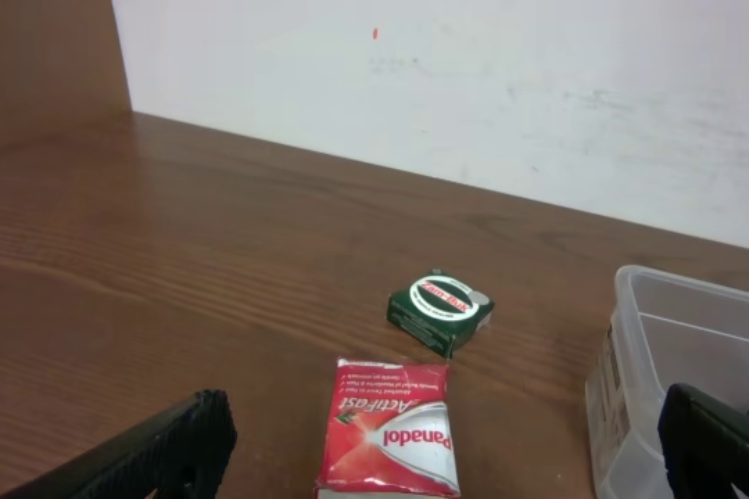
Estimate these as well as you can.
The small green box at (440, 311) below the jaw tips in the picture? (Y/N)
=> N
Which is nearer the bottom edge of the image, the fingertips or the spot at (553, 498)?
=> the spot at (553, 498)
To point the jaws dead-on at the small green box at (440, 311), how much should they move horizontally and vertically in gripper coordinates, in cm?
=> right by 0.3 cm and down by 12.0 cm
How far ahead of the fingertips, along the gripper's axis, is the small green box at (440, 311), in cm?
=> roughly 21.7 cm
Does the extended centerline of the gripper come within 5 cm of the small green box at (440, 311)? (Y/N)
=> N
